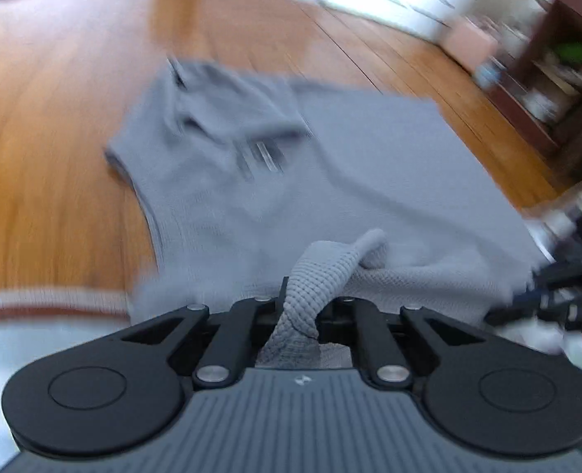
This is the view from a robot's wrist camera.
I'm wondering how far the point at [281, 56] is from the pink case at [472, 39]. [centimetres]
Close to 111.8 centimetres.
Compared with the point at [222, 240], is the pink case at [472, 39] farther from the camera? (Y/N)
Y.
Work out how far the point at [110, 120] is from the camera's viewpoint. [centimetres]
About 29.0 centimetres.
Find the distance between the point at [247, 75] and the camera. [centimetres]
Maybe 38.7 centimetres.
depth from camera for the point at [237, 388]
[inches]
2.4 inches or so.
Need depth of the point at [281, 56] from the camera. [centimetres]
Roughly 47.4 centimetres.
